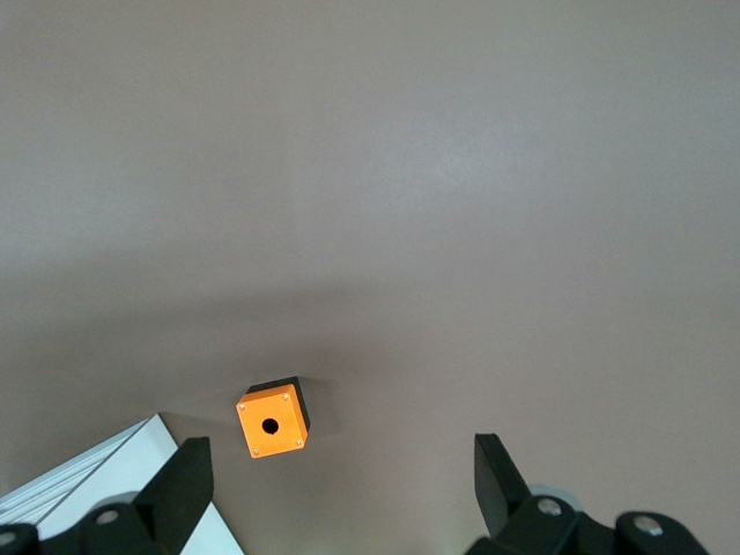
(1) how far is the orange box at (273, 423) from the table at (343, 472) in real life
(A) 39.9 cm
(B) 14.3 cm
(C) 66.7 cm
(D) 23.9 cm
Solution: B
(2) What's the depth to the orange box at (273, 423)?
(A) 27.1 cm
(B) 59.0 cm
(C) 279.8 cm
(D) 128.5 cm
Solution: B
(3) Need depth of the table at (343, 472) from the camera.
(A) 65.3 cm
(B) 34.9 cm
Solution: A
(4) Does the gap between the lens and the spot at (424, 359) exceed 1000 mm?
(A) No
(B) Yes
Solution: A
